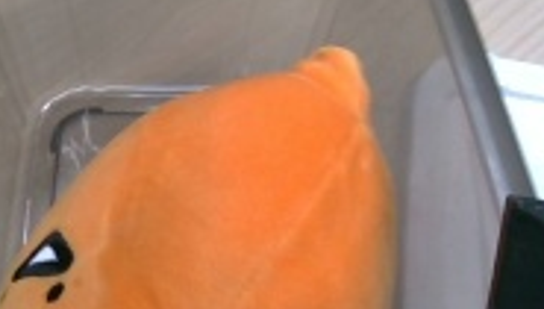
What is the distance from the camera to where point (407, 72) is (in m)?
0.203

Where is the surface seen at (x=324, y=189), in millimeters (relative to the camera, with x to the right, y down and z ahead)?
(12, 9, 153)

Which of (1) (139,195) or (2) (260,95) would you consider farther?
(2) (260,95)

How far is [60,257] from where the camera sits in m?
0.156

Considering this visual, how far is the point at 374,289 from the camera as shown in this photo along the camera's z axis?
0.515 ft

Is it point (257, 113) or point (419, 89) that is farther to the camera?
point (419, 89)

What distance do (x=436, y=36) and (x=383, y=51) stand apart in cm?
3.6

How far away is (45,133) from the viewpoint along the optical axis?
29.7 cm

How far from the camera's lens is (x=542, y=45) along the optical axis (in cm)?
37.2

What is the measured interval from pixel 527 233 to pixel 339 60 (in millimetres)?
109

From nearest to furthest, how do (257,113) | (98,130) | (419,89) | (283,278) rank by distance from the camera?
(283,278) < (257,113) < (419,89) < (98,130)

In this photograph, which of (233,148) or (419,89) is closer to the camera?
(233,148)

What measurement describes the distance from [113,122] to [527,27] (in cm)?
23.4

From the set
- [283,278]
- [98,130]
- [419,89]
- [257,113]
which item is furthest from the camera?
[98,130]

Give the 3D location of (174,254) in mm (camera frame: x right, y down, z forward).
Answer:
(-22, 23, 142)

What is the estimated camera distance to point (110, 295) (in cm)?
14.3

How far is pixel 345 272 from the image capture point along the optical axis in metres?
0.150

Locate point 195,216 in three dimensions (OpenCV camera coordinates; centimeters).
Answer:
(-1.8, 1.4, 14.5)

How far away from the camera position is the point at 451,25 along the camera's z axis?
7.26 inches

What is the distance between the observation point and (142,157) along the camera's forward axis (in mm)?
160

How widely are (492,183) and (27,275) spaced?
0.116 m

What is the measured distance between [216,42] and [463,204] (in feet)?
0.586
